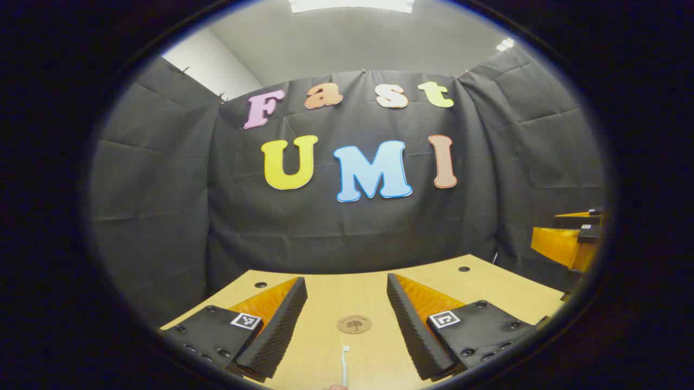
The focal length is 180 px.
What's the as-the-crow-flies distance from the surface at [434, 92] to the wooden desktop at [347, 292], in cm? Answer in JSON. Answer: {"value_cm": 143.5}
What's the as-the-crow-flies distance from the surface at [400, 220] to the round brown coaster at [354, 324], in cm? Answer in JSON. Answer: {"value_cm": 63.1}
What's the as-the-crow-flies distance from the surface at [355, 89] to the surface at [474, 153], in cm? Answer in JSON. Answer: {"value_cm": 93.3}
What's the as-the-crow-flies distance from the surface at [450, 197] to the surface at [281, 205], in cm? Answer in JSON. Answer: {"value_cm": 97.3}
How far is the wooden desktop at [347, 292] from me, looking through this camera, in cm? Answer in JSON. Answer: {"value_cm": 61.5}
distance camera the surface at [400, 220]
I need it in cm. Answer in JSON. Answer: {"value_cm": 88.3}
